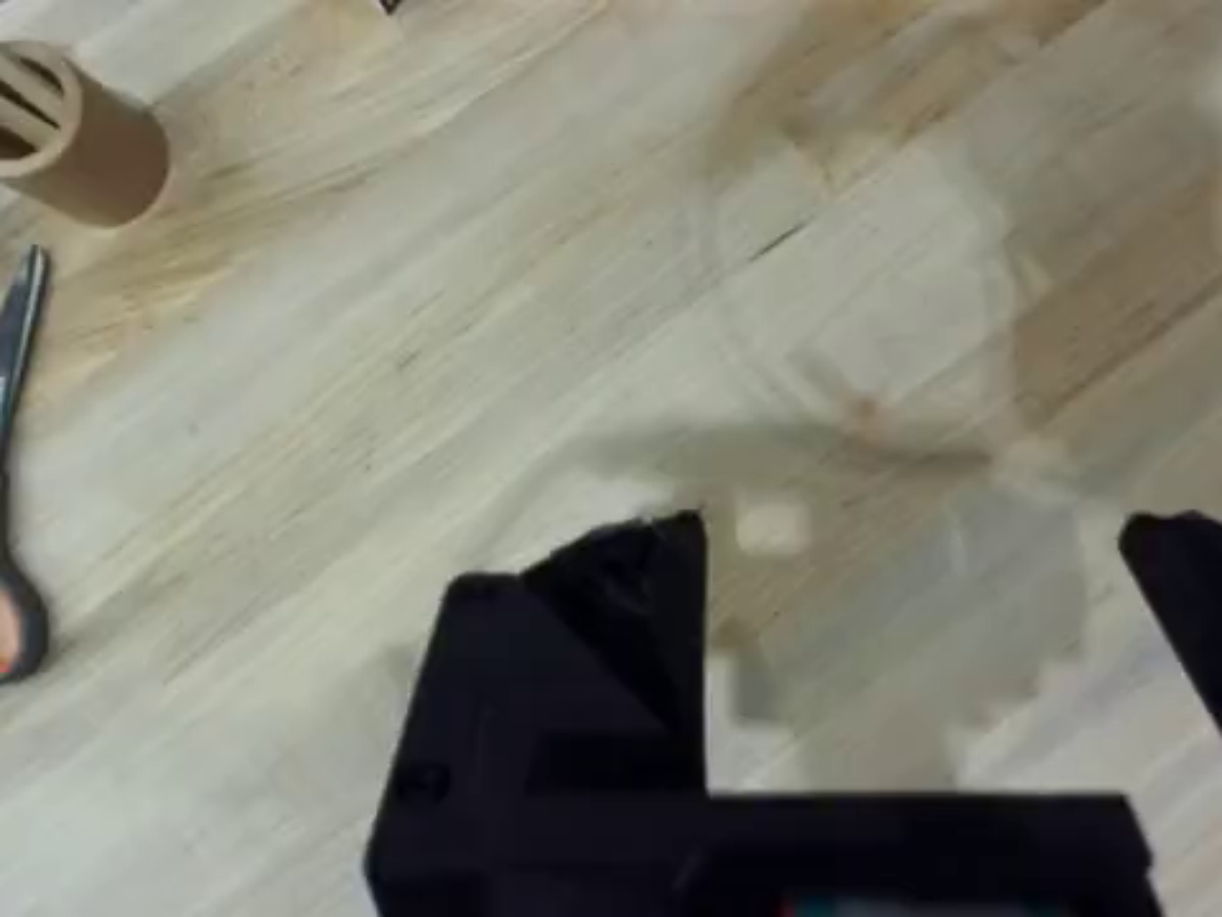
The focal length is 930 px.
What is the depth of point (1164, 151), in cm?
41.7
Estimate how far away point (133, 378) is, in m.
0.425
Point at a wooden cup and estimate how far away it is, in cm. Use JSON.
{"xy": [98, 169], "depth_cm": 39.7}
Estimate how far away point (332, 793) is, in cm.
40.4
